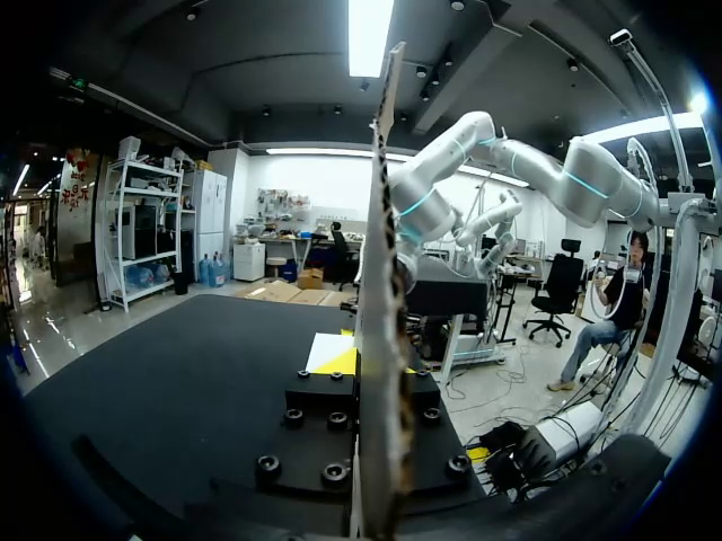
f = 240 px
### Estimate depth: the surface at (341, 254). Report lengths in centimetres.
Somewhere near 398 centimetres.

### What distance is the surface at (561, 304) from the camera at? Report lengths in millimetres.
The depth is 2042 millimetres.

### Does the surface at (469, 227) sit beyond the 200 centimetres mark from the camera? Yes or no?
No

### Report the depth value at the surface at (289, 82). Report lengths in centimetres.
It's roughly 300 centimetres from the lens.

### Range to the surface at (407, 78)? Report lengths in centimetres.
It's 278 centimetres away.

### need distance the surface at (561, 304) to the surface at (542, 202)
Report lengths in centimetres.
Around 403 centimetres.

